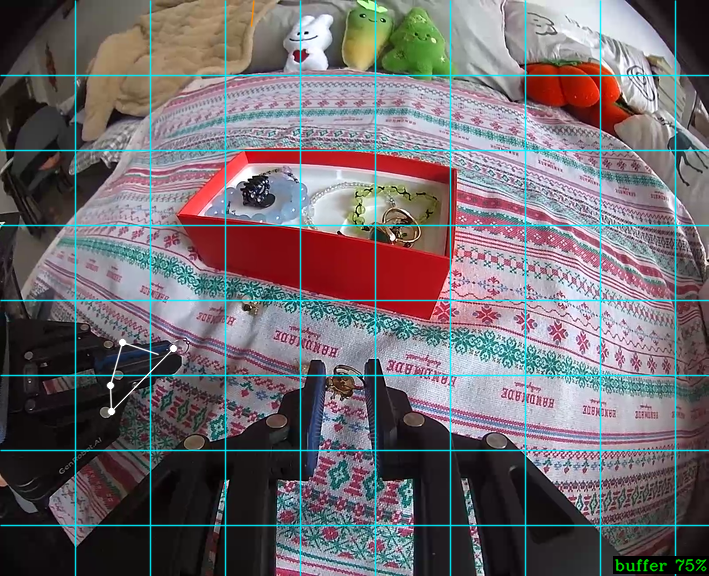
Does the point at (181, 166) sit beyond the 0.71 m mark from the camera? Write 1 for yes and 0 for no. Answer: 0
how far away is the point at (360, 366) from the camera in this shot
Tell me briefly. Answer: Its depth is about 0.15 m.
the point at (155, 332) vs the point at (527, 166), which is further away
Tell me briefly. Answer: the point at (527, 166)
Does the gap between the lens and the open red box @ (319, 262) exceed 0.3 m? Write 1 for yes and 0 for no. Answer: 0
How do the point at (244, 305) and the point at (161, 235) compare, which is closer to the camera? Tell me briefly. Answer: It's the point at (244, 305).
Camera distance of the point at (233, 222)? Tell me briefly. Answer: Its depth is about 0.15 m.
